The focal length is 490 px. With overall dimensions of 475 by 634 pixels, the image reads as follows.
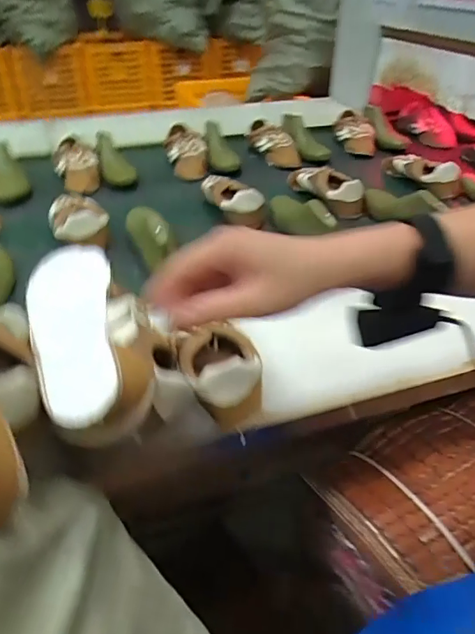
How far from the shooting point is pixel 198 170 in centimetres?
130.9

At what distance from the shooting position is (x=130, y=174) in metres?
1.266

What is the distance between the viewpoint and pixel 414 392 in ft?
2.003

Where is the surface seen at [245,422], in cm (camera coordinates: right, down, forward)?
(0.8, 11.2, 51.6)

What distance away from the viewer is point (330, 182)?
1107 millimetres

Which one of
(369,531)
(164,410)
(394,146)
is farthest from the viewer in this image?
(394,146)

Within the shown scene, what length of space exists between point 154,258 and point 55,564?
0.541 meters

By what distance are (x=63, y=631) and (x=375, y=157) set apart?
4.465ft

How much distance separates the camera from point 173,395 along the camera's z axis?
0.474m

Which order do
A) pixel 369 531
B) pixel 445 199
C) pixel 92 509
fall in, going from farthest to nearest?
pixel 445 199
pixel 369 531
pixel 92 509

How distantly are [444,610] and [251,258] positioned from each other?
41.0 centimetres

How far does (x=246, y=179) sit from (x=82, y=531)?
103.6cm

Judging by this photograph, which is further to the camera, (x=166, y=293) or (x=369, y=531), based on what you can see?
(x=369, y=531)

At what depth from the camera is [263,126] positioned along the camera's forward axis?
1.390 m

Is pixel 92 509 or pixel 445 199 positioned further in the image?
pixel 445 199

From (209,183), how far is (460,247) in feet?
2.638

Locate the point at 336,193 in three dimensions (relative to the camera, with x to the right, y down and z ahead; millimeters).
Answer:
(209, -259, 1022)

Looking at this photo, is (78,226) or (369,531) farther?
(78,226)

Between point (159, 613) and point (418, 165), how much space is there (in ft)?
3.545

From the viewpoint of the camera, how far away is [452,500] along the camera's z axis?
607mm

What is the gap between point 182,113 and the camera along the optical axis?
163.2cm

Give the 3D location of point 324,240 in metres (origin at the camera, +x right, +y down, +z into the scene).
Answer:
(0.058, -0.050, 0.321)

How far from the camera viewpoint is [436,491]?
0.618 meters
